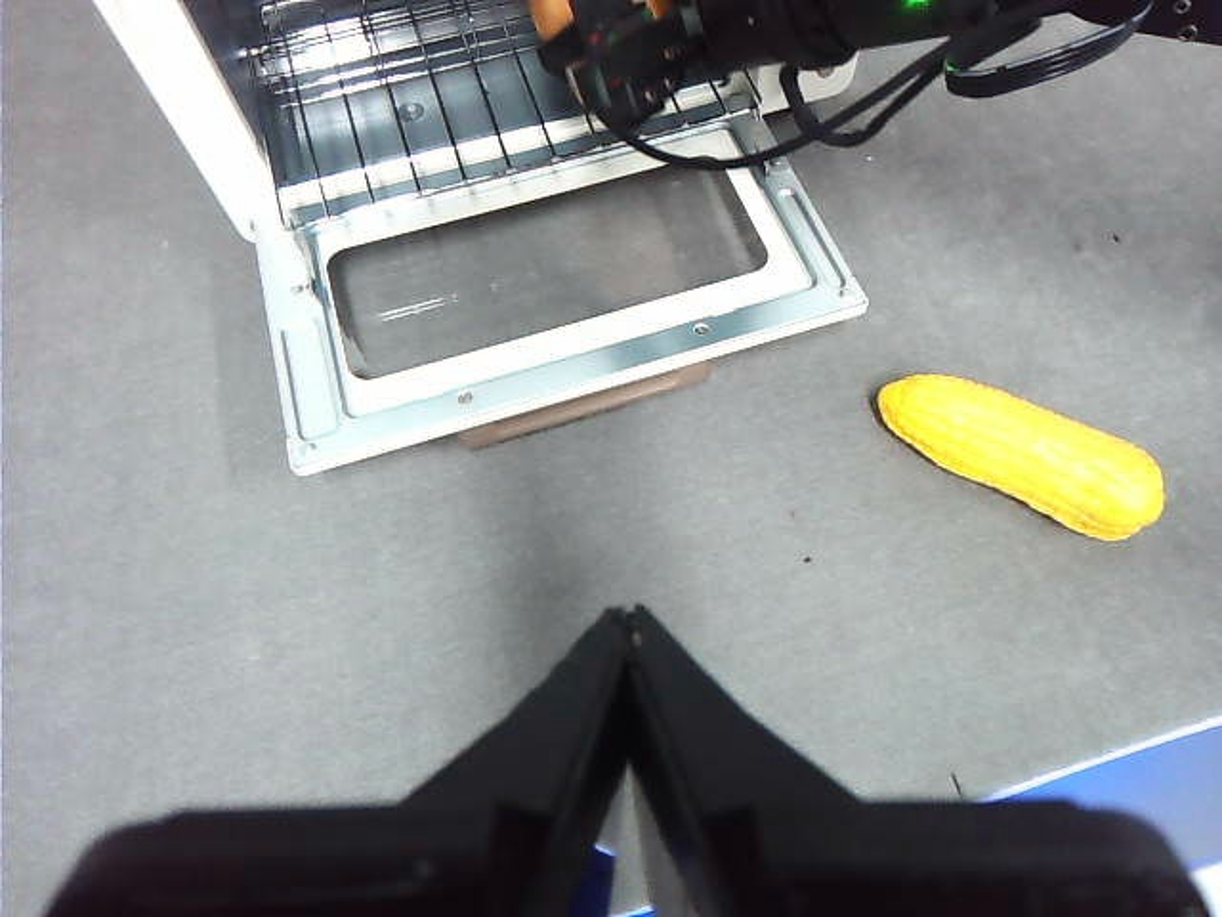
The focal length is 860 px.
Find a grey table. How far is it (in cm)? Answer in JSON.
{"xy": [230, 631], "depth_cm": 42.3}
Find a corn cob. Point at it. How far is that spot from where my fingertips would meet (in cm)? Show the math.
Where the fingertips would meet: pixel (632, 668), depth ≈ 12.3 cm
Corn cob: pixel (1024, 457), depth ≈ 40.8 cm
Forward = object depth - fingertip depth = 40.8 - 12.3 = 28.5 cm
Right of the fingertips ≈ 18.6 cm
Down from the fingertips ≈ -3.1 cm
Total distance = sqrt(forward^2 + right^2 + down^2) = sqrt(28.5^2 + 18.6^2 + (-3.1)^2) = 34.2 cm
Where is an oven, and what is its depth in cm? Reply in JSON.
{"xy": [191, 96], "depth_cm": 40.2}
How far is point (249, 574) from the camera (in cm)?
43.5
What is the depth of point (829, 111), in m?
0.551
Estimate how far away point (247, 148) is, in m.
0.436
